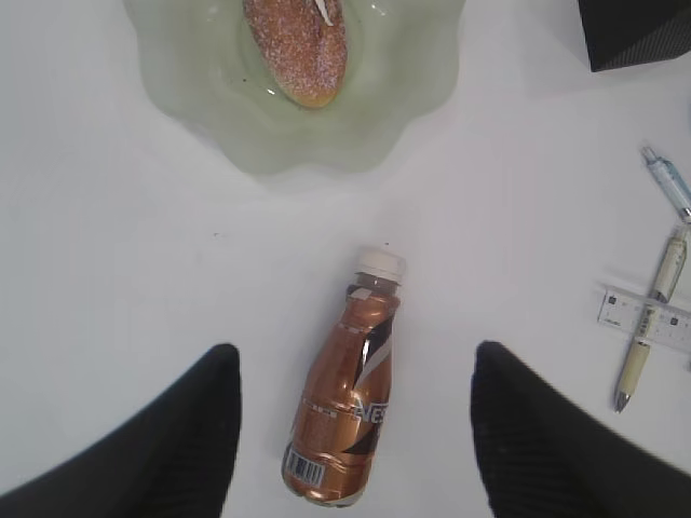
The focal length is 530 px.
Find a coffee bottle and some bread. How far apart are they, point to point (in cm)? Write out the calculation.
Coffee bottle: at (348, 405), depth ~ 33.4 cm
Bread: at (297, 44), depth ~ 33.7 cm
Gap in the image plane ~ 22.9 cm
Depth gap = 33.7 - 33.4 = 0.3 cm
Total distance = sqrt(gap in the image plane**2 + depth gap**2) = sqrt(22.9**2 + 0.3**2) = 22.9 cm
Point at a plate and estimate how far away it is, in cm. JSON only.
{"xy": [206, 97], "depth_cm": 36.5}
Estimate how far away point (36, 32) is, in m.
0.382
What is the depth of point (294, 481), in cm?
33.8
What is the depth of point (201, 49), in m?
0.376
